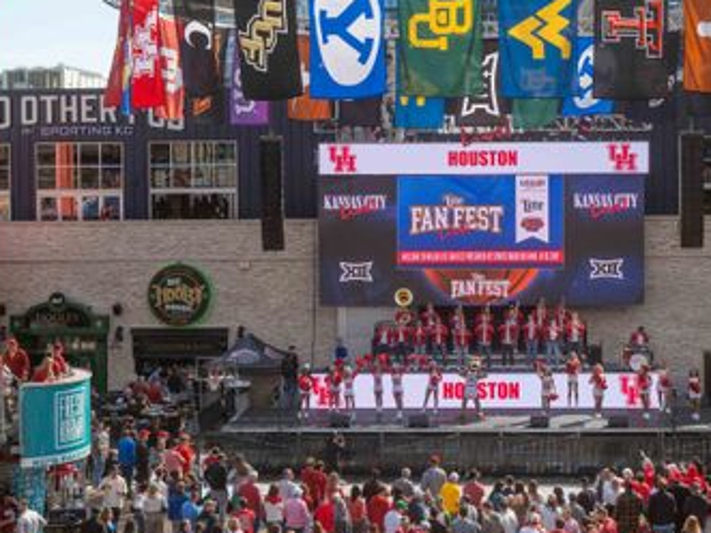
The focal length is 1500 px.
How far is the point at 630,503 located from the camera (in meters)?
20.3

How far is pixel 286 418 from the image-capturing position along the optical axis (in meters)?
30.7

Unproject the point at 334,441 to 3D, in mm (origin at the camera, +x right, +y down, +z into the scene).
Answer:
(-385, 3246, 28048)

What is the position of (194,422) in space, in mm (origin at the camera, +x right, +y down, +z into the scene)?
(-3366, 3264, 31941)

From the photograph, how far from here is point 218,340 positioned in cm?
3682

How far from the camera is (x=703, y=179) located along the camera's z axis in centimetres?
3483

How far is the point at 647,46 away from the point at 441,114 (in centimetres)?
429

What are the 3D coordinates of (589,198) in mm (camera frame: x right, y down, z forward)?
(5344, -1543, 33863)

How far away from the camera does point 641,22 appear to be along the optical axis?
22610mm

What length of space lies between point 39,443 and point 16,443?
1.41 m

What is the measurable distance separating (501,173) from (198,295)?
8.13 meters

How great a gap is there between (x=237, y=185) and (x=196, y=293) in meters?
2.79

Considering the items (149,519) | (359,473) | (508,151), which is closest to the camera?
(149,519)

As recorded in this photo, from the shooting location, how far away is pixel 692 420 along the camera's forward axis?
30.0m

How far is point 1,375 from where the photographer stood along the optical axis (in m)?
21.7

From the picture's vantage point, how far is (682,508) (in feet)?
63.4

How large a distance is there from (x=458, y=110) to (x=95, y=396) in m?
10.8

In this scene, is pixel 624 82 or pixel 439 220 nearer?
pixel 624 82

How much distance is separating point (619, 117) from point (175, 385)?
478 inches

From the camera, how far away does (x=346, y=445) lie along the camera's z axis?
93.3 feet

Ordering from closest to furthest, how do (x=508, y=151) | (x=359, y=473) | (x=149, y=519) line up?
(x=149, y=519) < (x=359, y=473) < (x=508, y=151)

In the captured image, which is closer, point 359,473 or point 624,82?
point 624,82
